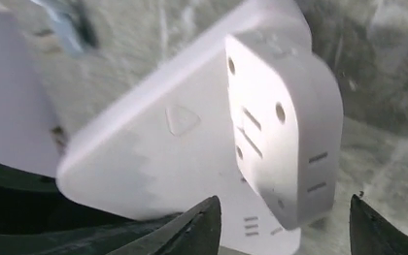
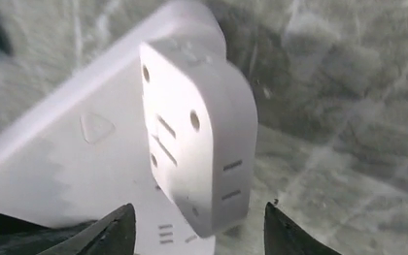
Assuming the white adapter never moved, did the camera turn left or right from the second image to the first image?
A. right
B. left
B
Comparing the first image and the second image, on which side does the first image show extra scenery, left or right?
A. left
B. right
A
